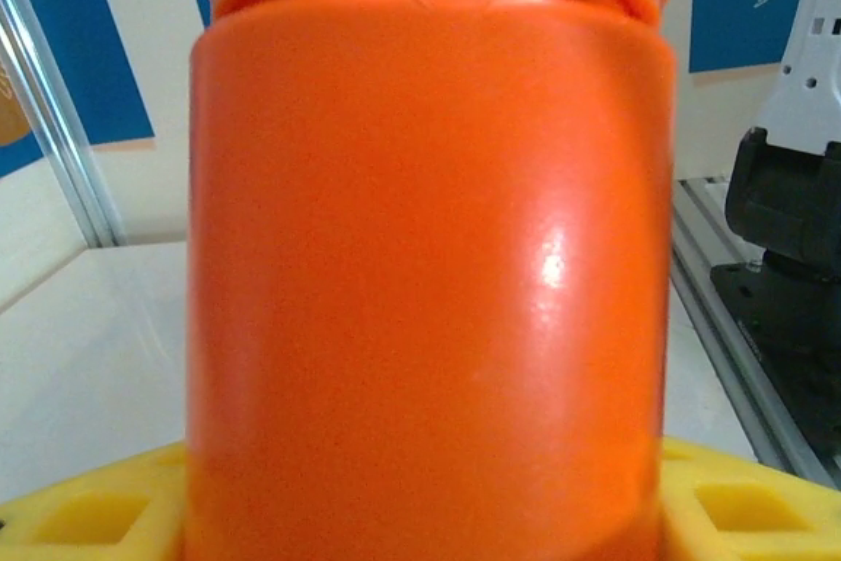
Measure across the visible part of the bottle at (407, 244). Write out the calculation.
Physical size ~ 5.0 cm
Opposite edges: (189, 240), (667, 249)
Size in pixels = sqrt((667 - 189)**2 + (249 - 240)**2) = 478 px
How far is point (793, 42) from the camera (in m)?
0.316
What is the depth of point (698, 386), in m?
0.377
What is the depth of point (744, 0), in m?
0.580
